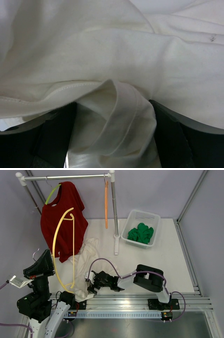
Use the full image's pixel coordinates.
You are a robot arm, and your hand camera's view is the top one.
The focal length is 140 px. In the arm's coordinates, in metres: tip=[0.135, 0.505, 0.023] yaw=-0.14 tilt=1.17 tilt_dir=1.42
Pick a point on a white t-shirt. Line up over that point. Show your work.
White t-shirt: pixel (115, 52)
Where the gripper would land: (111, 103)
Offset right in the picture ≈ 0.004 m
Offset up in the picture ≈ 0.049 m
Picture right, in the arm's axes = (cos(yaw), sin(yaw)) = (cos(-0.14), sin(-0.14)) = (0.990, -0.140)
Picture up, in the arm's axes = (-sin(yaw), cos(yaw)) = (0.140, 0.990)
Move = offset right · picture right + offset up · picture up = 0.004 · (0.990, -0.140) + 0.049 · (0.140, 0.990) = (0.011, 0.048) m
New position = tip + move = (0.135, 0.505) + (0.011, 0.048) = (0.146, 0.553) m
Length of the move = √(0.011² + 0.048²) = 0.049 m
Already lined up (within 0.02 m)? 0.049 ≥ 0.02, so no
